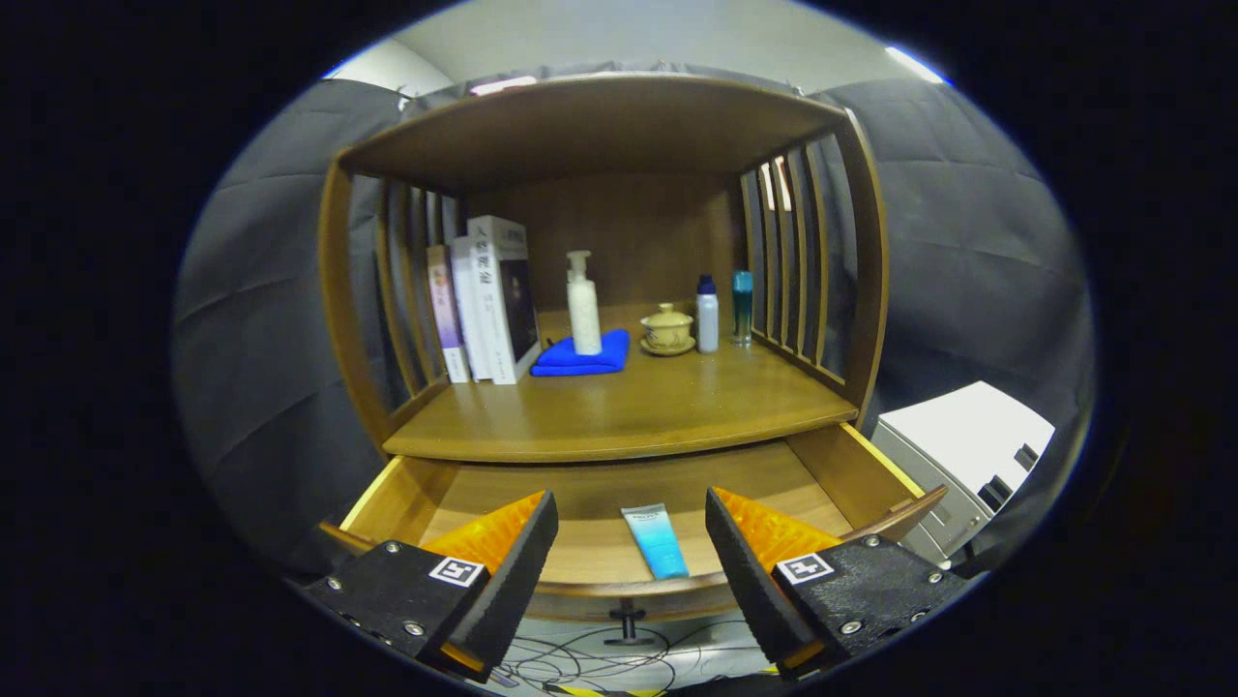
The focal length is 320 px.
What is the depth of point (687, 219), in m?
0.530
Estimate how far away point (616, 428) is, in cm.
29.9
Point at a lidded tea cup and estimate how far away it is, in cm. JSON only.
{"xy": [667, 329], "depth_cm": 47.5}
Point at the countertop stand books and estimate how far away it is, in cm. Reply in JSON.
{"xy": [493, 300], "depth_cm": 38.8}
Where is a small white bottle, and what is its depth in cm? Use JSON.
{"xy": [708, 315], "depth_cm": 47.2}
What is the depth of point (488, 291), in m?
0.383
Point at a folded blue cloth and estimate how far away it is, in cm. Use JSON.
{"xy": [576, 364], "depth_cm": 44.9}
